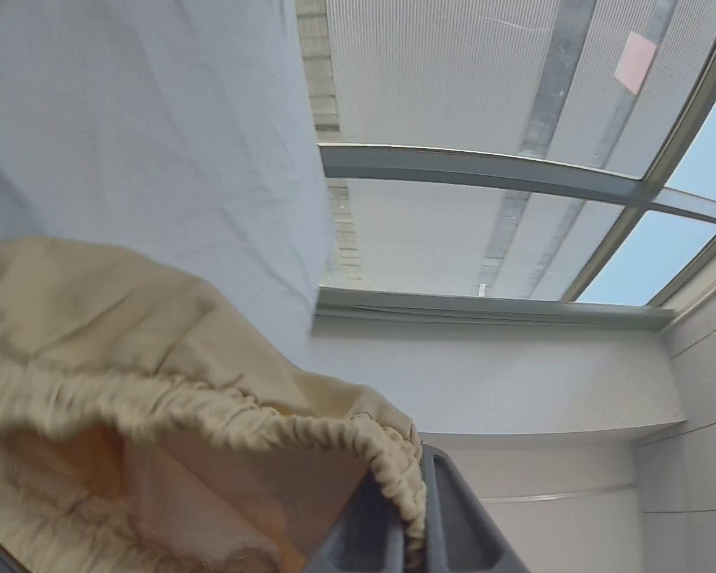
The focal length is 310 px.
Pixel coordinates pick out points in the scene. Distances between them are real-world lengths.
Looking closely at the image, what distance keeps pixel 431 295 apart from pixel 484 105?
120.9cm

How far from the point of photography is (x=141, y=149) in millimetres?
414

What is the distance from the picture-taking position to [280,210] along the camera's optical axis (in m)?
0.95

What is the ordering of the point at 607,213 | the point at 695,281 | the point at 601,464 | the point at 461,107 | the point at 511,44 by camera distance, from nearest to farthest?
the point at 511,44 < the point at 461,107 < the point at 607,213 < the point at 695,281 < the point at 601,464

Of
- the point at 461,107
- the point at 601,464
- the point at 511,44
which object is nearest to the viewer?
the point at 511,44

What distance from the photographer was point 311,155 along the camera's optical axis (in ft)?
3.85

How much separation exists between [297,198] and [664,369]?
277.5cm

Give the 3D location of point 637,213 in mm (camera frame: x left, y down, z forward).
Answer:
(-1474, -401, 1254)

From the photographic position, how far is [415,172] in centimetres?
131.2

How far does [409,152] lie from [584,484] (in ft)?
8.97

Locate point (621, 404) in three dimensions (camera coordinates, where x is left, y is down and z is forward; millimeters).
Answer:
(-1785, 832, 1619)

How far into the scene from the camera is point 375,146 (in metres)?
1.39

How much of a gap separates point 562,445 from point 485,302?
134.2cm

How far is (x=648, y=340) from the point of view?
1.81m

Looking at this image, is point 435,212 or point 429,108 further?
point 435,212

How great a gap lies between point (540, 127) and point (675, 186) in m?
0.92

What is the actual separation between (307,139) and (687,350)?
2877 millimetres

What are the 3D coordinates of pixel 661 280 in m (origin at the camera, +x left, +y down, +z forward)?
(-2.278, -0.050, 1.712)

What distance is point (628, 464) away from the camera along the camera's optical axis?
71.80 inches

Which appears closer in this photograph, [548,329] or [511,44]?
[511,44]

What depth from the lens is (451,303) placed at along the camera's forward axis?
6.485ft

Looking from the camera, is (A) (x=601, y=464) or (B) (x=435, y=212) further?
(A) (x=601, y=464)

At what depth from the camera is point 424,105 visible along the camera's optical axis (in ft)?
3.86
